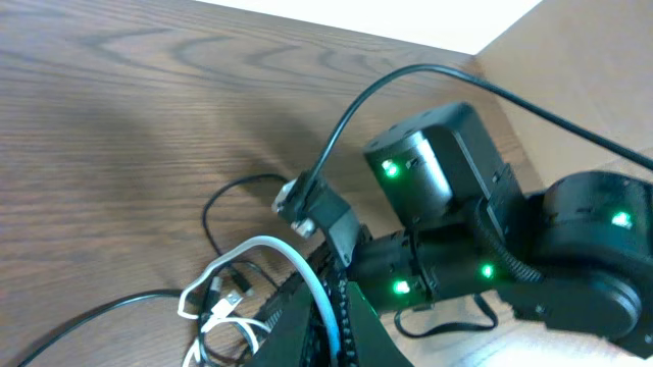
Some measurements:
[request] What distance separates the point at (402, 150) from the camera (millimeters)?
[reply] Approx. 181mm
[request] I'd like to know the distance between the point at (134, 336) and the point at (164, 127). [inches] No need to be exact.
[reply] Approx. 9in
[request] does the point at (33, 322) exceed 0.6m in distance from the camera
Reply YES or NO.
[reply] NO
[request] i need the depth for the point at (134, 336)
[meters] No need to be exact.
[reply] Approx. 0.29m
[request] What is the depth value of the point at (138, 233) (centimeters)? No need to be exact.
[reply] Approx. 32cm
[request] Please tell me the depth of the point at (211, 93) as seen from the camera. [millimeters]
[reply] Approx. 430mm
